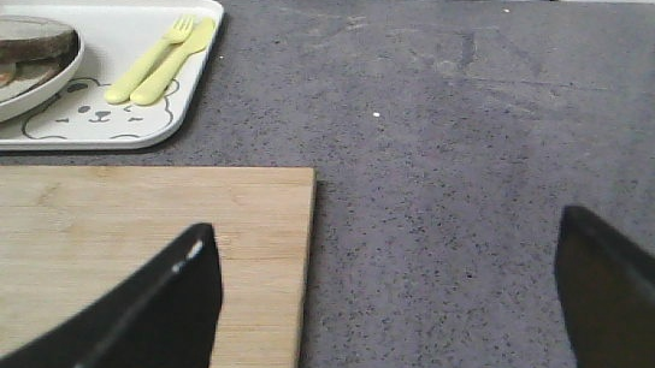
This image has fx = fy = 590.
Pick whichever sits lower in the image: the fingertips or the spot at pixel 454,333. The spot at pixel 454,333 is lower in the image.
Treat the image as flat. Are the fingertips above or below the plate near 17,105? The fingertips appear below the plate near 17,105 in the image.
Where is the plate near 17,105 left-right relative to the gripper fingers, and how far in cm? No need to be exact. About 29 centimetres to the left, I think.
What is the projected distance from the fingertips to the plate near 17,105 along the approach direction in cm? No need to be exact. Estimated 33 centimetres.
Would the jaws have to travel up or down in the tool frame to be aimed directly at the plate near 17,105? It's down.
